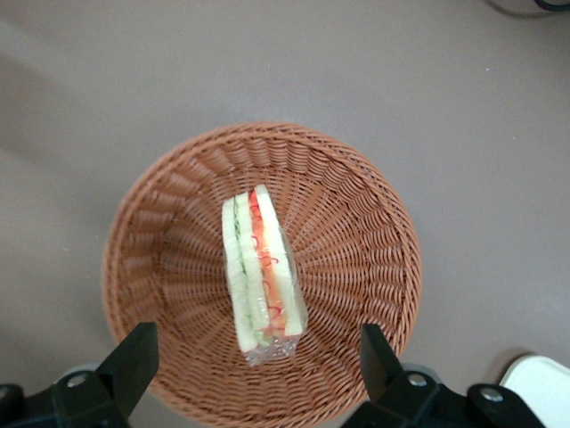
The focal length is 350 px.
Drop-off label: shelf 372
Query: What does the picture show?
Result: A plastic-wrapped sandwich lies in a round wicker basket on a gray surface, with black gripper fingers at the bottom edge.
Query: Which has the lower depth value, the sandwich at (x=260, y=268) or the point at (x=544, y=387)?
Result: sandwich
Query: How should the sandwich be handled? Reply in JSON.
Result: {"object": "sandwich", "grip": "gentle", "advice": "Hold it lightly by the sides and avoid squeezing, since it looks soft."}
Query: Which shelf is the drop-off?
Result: Shelf 372
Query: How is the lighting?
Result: The lighting is soft and fairly even, with only mild shadows.
